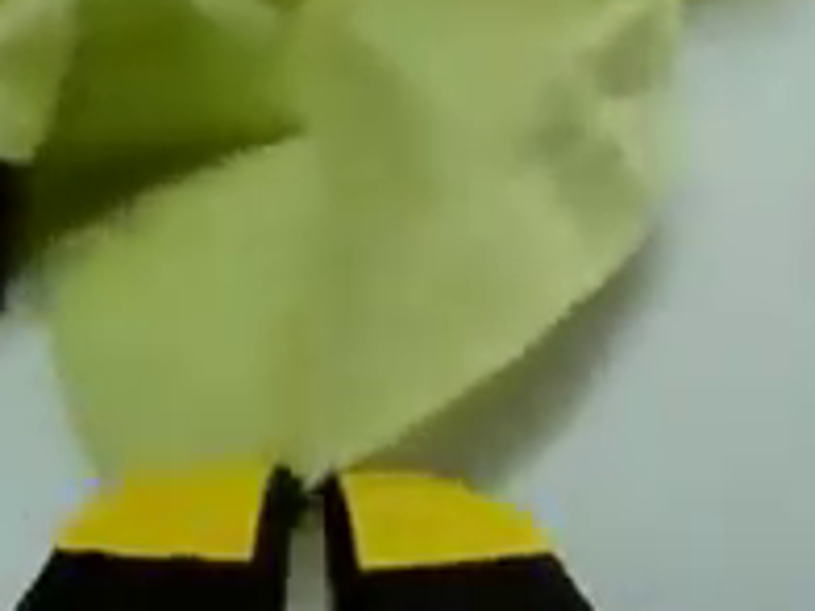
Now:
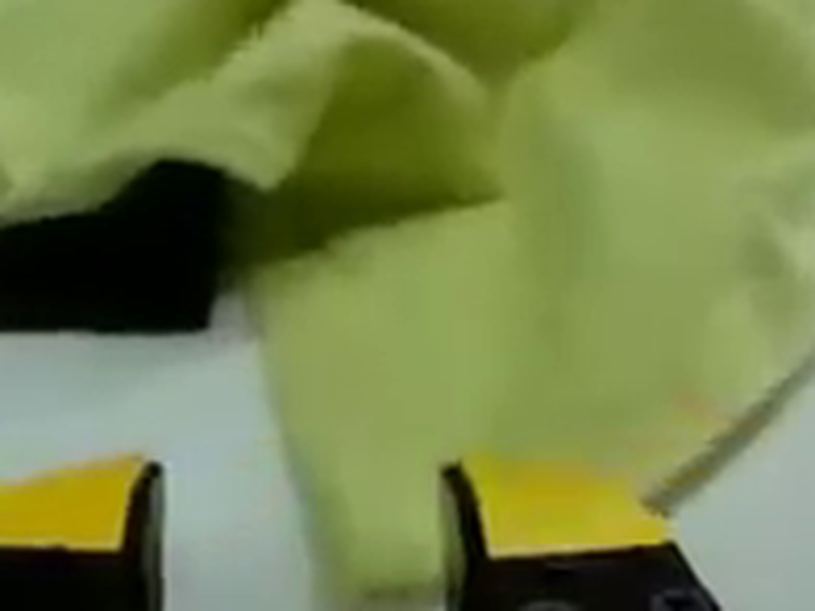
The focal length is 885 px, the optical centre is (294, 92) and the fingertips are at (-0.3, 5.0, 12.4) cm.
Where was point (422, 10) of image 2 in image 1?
out of view
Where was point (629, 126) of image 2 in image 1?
[425, 26]
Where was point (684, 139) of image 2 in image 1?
[484, 30]
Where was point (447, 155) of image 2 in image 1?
[225, 93]
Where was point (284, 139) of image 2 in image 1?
[27, 104]
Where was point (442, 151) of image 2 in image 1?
[219, 89]
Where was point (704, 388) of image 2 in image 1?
[517, 297]
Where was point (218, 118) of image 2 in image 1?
out of view
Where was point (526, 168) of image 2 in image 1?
[323, 92]
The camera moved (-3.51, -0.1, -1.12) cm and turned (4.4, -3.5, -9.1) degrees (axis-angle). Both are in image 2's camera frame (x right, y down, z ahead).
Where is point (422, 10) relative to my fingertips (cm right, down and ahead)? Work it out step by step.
Same point in image 1: out of view, so can't triangulate
Depth by eye ≈ 18.8 cm
Right of the camera = (x - centre x) × depth / focal length = (422 - 294) × 18.8 / 885 = 2.7 cm
Down from the camera = (y - centre y) × depth / focal length = (10 - 92) × 18.8 / 885 = -1.7 cm
From the fingertips = (right, down, depth) - fingertips = (2.7, -1.7, 18.8) - (-0.3, 5.0, 12.4) = (3.0, -6.7, 6.4) cm
Between the fingers? no
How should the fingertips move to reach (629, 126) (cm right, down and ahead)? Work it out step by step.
Same point in image 1: (425, 26)
Lens distortion: too large to triangulate
Depth by eye ≈ 17.8 cm
Right of the camera ≈ 7.1 cm
Down from the camera ≈ 0.7 cm
From the fingertips = (right, down, depth) - fingertips = (7.1, 0.7, 17.8) - (-0.3, 5.0, 12.4) = (7.4, -4.3, 5.4) cm
Between the fingers? no
